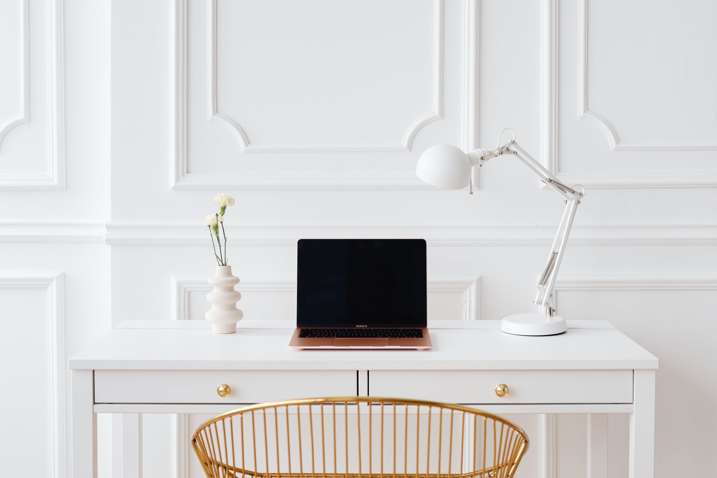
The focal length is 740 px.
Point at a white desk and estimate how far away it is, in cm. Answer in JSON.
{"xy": [426, 376], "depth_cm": 156.7}
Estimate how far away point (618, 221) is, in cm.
195.1
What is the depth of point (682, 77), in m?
1.944
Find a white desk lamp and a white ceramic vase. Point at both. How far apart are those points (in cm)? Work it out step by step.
White desk lamp: pixel (459, 177), depth ~ 164.7 cm
White ceramic vase: pixel (224, 301), depth ~ 172.2 cm
Gap across the image ~ 60.4 cm
Depth gap = 172.2 - 164.7 = 7.5 cm
Total distance = sqrt(gap across the image**2 + depth gap**2) = sqrt(60.4**2 + 7.5**2) = 60.9 cm
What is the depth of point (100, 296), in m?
2.048
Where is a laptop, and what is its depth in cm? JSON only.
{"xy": [360, 293], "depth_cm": 175.2}
